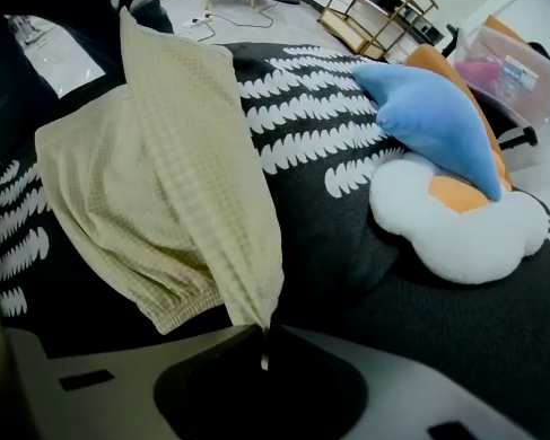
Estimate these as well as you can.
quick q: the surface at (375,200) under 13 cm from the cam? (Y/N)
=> N
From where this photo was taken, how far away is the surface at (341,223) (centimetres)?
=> 22.9 cm
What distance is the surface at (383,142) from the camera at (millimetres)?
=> 276 mm
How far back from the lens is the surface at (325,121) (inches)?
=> 10.1 in
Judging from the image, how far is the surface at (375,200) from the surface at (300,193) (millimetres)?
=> 115 mm
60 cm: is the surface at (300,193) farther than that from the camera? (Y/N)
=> N
